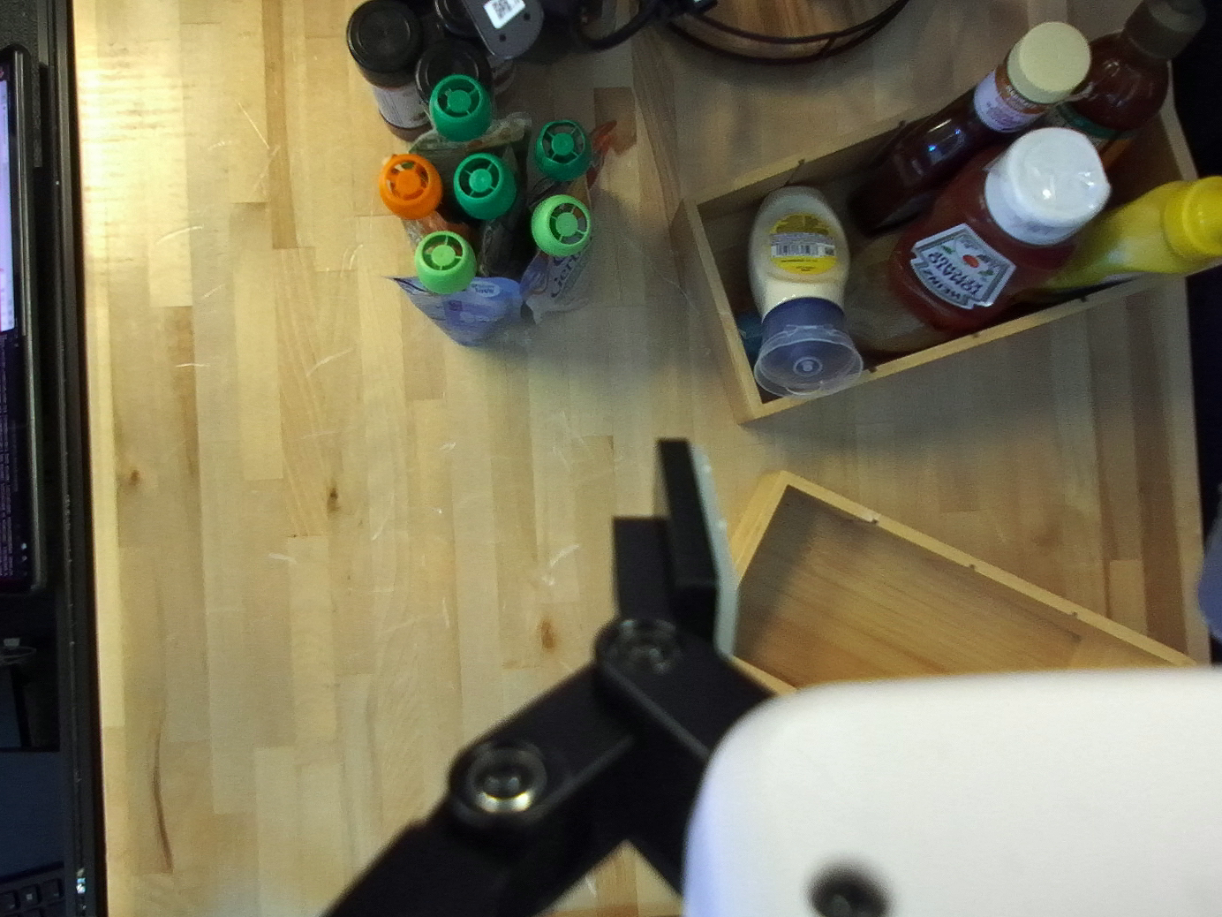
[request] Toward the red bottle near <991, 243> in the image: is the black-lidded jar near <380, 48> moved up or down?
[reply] down
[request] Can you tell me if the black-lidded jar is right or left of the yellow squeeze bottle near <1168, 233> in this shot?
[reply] left
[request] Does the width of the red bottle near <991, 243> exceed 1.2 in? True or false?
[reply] true
